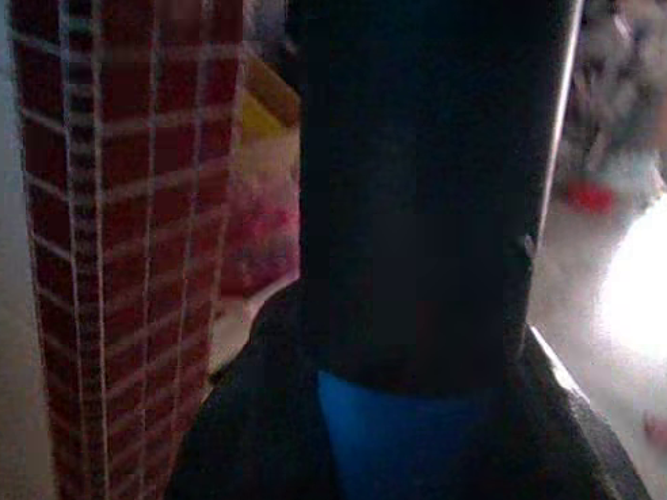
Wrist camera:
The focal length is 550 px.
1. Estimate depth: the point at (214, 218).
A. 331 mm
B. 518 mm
B.
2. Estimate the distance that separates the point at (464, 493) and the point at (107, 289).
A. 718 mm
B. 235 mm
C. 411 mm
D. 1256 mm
C.
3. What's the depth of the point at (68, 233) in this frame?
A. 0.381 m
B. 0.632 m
A.
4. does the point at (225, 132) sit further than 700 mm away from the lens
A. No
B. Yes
A.
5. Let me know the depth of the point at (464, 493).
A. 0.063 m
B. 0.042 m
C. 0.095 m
A.
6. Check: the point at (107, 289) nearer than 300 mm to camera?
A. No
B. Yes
A.
